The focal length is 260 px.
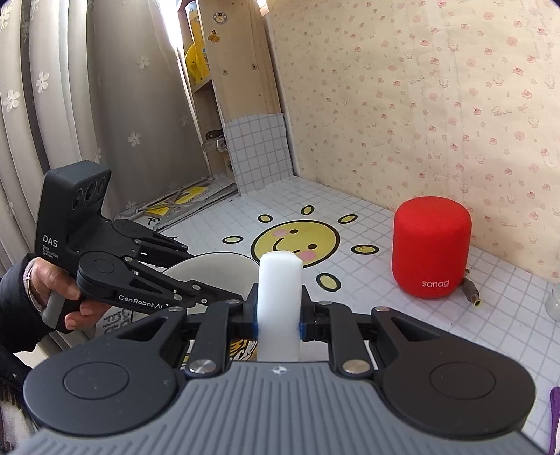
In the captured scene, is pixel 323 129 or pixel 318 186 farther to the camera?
pixel 318 186

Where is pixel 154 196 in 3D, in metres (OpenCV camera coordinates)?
(-0.336, -0.084, 0.639)

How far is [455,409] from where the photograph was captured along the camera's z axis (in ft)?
0.114

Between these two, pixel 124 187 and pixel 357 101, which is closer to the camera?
pixel 357 101

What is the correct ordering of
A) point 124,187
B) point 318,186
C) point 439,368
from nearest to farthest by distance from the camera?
point 439,368, point 318,186, point 124,187

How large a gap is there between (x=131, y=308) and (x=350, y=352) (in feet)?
0.541

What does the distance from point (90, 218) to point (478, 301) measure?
36.3 centimetres

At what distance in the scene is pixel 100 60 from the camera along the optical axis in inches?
16.20

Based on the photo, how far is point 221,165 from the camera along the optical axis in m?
0.704

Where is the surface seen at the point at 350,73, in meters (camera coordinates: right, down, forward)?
(0.101, -0.225, 0.322)

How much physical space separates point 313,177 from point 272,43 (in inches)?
11.99

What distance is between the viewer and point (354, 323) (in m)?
0.079

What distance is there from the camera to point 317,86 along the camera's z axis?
39.5 centimetres

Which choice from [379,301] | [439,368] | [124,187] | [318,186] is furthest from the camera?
[124,187]

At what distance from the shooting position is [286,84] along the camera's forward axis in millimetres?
467

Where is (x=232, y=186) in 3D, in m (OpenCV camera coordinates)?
(-0.114, -0.101, 0.611)

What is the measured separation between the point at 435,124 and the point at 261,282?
0.922 ft

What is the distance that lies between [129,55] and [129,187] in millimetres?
345

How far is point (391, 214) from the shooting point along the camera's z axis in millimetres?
373

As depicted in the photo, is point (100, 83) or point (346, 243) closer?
point (346, 243)

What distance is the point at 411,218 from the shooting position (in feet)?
0.683

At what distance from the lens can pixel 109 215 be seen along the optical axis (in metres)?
0.539

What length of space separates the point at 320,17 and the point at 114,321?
1.718 ft
